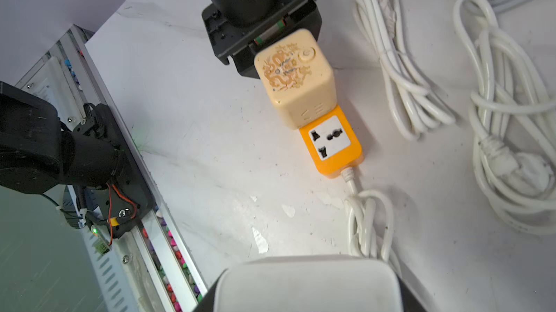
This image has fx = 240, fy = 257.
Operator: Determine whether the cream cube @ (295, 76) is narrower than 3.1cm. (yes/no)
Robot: No
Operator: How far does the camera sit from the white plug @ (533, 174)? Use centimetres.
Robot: Roughly 18.3cm
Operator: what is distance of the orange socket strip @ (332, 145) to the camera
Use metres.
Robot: Roughly 0.230m
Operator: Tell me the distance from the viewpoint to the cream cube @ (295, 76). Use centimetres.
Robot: Roughly 20.2cm
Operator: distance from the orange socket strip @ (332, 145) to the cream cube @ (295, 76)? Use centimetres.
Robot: Roughly 7.0cm
